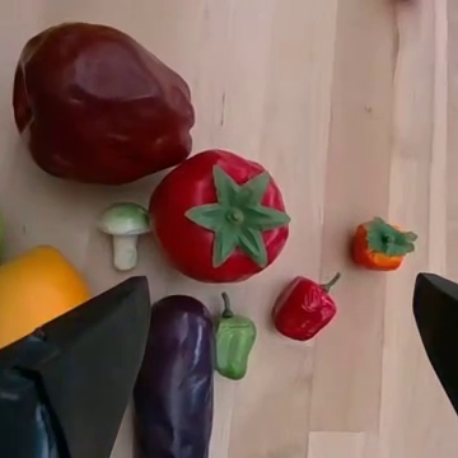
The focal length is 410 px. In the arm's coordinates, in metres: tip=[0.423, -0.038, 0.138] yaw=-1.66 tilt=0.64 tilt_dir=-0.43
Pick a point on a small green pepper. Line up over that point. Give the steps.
Small green pepper: at (235, 332)
Going straight down, the gripper lands at: (206, 315)
Gap right in the image ~ 0.019 m
Gap up in the image ~ -0.007 m
Image right, in the arm's axes = (cos(yaw), sin(yaw)) = (cos(-1.66), sin(-1.66)) = (-0.089, -0.996)
Image up, in the arm's axes = (-sin(yaw), cos(yaw)) = (0.996, -0.089)
Move = gap right * image right + gap up * image up = 0.019 * (-0.089, -0.996) + (-0.007) * (0.996, -0.089) = (-0.009, -0.018) m
New position = tip + move = (0.423, -0.038) + (-0.009, -0.018) = (0.414, -0.056) m
Length of the move = sqrt((-0.009)**2 + (-0.018)**2) = 0.02012 m
Lined up already (within 0.02 m)? 0.02012 >= 0.02, so no
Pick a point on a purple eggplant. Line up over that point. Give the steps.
Purple eggplant: at (174, 381)
Going straight down, the gripper lands at: (206, 315)
Gap right in the image ~ -0.014 m
Gap up in the image ~ -0.029 m
Image right, in the arm's axes = (cos(yaw), sin(yaw)) = (cos(-1.66), sin(-1.66)) = (-0.089, -0.996)
Image up, in the arm's axes = (-sin(yaw), cos(yaw)) = (0.996, -0.089)
Move = gap right * image right + gap up * image up = -0.014 * (-0.089, -0.996) + (-0.029) * (0.996, -0.089) = (-0.028, 0.017) m
New position = tip + move = (0.423, -0.038) + (-0.028, 0.017) = (0.395, -0.021) m
Length of the move = sqrt((-0.028)**2 + 0.017**2) = 0.033 m
Lined up already (within 0.02 m)? 0.033 >= 0.02, so no
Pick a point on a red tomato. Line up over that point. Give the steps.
Red tomato: at (219, 220)
Going straight down, the gripper lands at: (206, 315)
Gap right in the image ~ 0.000 m
Gap up in the image ~ 0.042 m
Image right, in the arm's axes = (cos(yaw), sin(yaw)) = (cos(-1.66), sin(-1.66)) = (-0.089, -0.996)
Image up, in the arm's axes = (-sin(yaw), cos(yaw)) = (0.996, -0.089)
Move = gap right * image right + gap up * image up = 0.000 * (-0.089, -0.996) + 0.042 * (0.996, -0.089) = (0.042, -0.004) m
New position = tip + move = (0.423, -0.038) + (0.042, -0.004) = (0.465, -0.042) m
Length of the move = sqrt(0.042**2 + (-0.004)**2) = 0.042 m
Lined up already (within 0.02 m)? 0.042 >= 0.02, so no
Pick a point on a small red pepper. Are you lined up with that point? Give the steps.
Small red pepper: at (304, 312)
Going straight down, the gripper lands at: (206, 315)
Gap right in the image ~ 0.059 m
Gap up in the image ~ 0.003 m
Image right, in the arm's axes = (cos(yaw), sin(yaw)) = (cos(-1.66), sin(-1.66)) = (-0.089, -0.996)
Image up, in the arm's axes = (-sin(yaw), cos(yaw)) = (0.996, -0.089)
Move = gap right * image right + gap up * image up = 0.059 * (-0.089, -0.996) + 0.003 * (0.996, -0.089) = (-0.002, -0.059) m
New position = tip + move = (0.423, -0.038) + (-0.002, -0.059) = (0.421, -0.097) m
Length of the move = sqrt((-0.002)**2 + (-0.059)**2) = 0.059 m
Lined up (within 0.02 m)? 0.059 >= 0.02, so no
